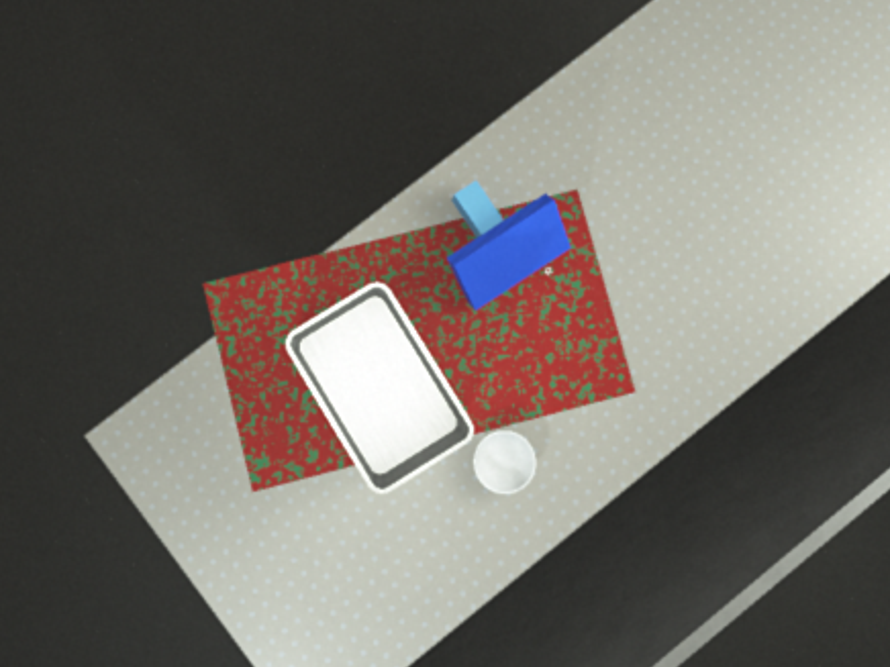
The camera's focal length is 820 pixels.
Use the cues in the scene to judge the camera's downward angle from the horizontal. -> approximately 84 degrees
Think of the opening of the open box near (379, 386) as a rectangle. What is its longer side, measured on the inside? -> approximately 24 cm
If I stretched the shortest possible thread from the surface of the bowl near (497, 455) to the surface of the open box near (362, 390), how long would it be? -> approximately 4 cm
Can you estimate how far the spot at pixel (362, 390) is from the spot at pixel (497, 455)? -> approximately 23 cm
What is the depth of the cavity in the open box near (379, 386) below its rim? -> approximately 16 cm
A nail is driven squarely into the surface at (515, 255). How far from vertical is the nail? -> approximately 44 degrees
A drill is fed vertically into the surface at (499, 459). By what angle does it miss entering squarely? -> approximately 1 degree
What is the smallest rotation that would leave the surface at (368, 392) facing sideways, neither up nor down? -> approximately 90 degrees
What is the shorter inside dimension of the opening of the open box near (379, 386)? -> approximately 15 cm
